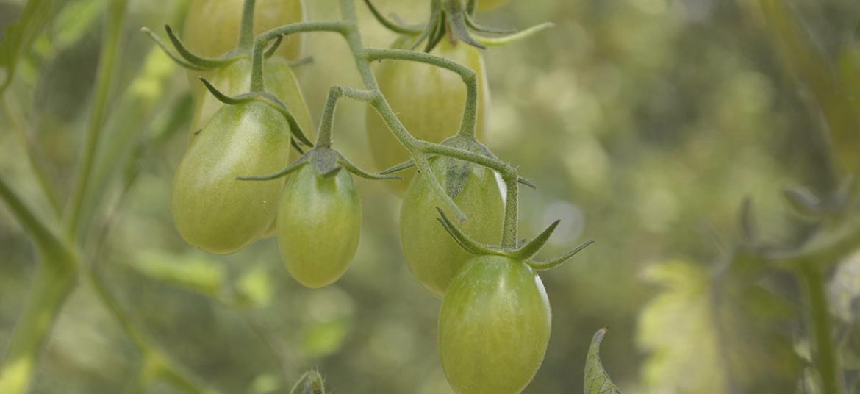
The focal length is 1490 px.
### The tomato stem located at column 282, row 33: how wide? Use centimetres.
It measures about 0.2 centimetres.

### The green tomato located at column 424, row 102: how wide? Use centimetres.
It measures about 2.8 centimetres.

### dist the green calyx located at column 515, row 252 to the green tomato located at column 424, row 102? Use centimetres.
It's about 5.7 centimetres.

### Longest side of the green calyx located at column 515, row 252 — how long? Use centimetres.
My estimate is 3.0 centimetres.

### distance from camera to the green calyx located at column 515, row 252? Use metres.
Roughly 0.289 metres from the viewpoint.

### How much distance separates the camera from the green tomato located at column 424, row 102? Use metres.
Maybe 0.333 metres.

